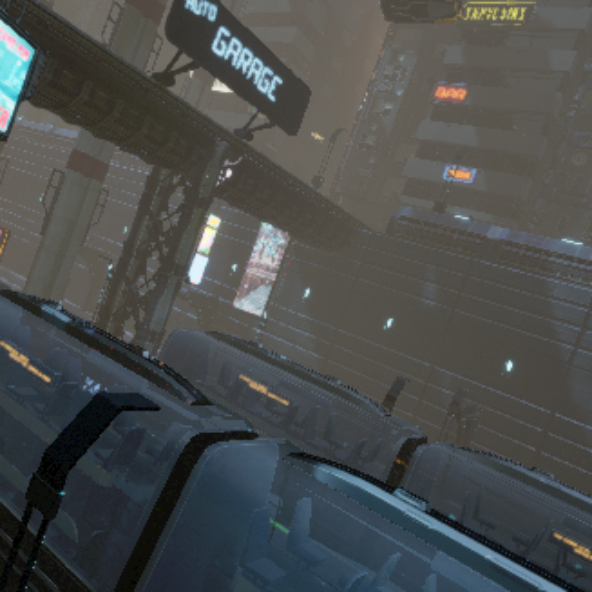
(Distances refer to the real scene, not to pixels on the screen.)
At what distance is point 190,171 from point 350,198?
26155mm

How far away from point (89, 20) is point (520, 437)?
7646 centimetres

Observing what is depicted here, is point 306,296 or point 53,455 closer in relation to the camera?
point 53,455

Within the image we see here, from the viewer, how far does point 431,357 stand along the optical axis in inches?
1233

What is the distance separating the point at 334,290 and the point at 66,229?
51.1ft

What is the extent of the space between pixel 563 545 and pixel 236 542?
6523 mm

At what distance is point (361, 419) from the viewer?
3267cm

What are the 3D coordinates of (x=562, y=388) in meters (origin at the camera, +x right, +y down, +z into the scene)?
(12.46, 4.35, 28.23)

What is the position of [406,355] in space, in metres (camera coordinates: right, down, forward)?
(5.87, 3.22, 31.88)

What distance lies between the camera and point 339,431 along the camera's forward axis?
33.2 meters

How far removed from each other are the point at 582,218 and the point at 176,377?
37900 millimetres

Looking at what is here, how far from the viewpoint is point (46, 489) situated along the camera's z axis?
16.5 feet

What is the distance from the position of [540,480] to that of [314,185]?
98.1ft

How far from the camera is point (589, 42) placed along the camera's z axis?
1632 inches

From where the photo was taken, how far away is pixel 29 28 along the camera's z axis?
15672 millimetres

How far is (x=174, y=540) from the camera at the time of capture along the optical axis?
8.15m

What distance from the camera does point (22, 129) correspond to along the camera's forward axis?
183 feet

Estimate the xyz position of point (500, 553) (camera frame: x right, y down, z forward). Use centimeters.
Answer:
(236, 299, 695)

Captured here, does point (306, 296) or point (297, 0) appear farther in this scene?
point (297, 0)

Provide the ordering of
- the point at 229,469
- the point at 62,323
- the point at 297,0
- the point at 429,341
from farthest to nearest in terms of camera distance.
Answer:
the point at 297,0 → the point at 429,341 → the point at 62,323 → the point at 229,469

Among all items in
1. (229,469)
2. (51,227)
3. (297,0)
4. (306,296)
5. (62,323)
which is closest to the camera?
(229,469)

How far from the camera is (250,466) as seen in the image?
30.3ft

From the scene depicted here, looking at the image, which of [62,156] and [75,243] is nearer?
[75,243]
